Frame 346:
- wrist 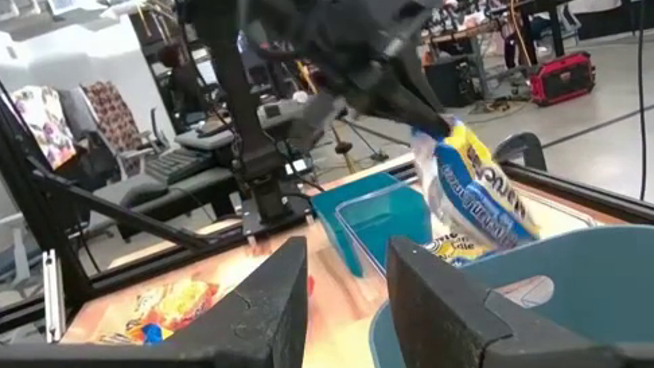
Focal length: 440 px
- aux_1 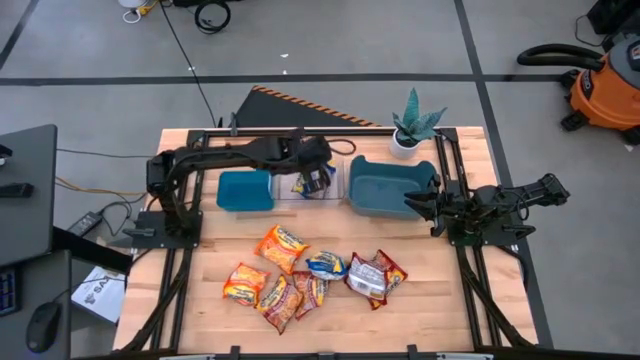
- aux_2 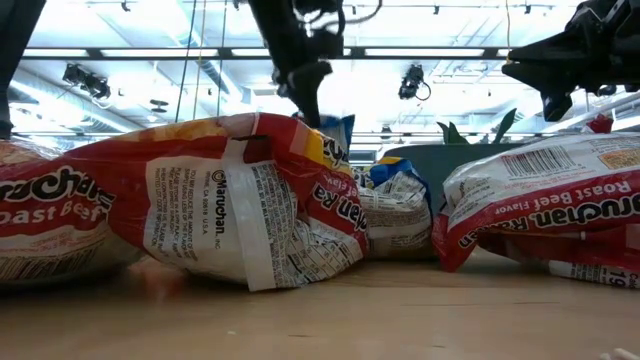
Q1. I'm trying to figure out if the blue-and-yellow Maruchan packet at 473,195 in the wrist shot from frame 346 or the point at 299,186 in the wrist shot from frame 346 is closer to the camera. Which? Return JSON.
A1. {"value": "blue-and-yellow Maruchan packet at 473,195 in the wrist shot from frame 346"}

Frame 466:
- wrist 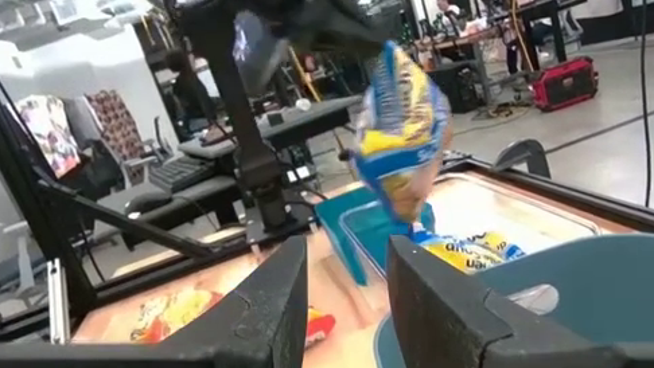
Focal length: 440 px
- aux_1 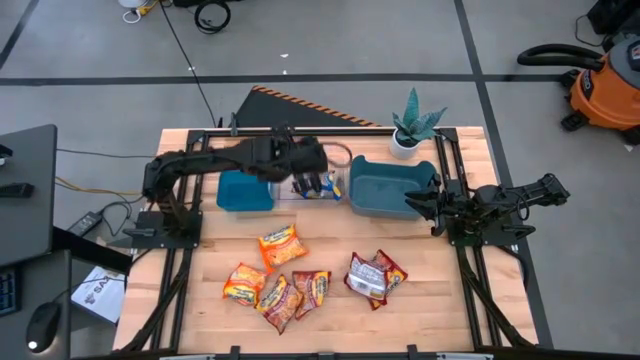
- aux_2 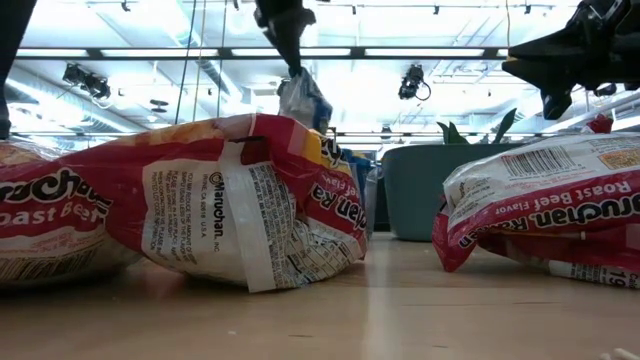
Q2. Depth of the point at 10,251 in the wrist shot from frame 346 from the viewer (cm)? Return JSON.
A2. {"value_cm": 253.0}

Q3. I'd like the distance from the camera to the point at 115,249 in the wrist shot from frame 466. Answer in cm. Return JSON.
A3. {"value_cm": 104.5}

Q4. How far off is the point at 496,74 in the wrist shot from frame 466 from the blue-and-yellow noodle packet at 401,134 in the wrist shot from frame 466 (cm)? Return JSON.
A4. {"value_cm": 493.5}

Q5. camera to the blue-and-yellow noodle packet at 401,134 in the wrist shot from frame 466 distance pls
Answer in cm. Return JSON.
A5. {"value_cm": 34.9}

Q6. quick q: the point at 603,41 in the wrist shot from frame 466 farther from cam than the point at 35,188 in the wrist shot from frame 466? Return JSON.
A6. {"value": true}

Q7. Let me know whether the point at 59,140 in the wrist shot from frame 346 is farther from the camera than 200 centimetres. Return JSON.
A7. {"value": true}

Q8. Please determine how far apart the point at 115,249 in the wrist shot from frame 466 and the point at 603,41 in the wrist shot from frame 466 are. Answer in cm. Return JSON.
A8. {"value_cm": 599.2}

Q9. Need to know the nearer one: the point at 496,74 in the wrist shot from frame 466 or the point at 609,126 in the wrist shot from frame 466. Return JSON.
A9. {"value": "point at 609,126 in the wrist shot from frame 466"}

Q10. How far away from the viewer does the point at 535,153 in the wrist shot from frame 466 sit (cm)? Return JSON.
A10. {"value_cm": 72.8}

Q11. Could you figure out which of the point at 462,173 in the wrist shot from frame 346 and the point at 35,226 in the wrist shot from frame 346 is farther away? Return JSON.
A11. {"value": "point at 35,226 in the wrist shot from frame 346"}

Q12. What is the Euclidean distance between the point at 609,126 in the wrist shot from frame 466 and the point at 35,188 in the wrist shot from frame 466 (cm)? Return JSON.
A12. {"value_cm": 348.1}

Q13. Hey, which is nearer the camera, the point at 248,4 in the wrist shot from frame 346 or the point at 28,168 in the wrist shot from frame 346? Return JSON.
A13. {"value": "point at 248,4 in the wrist shot from frame 346"}

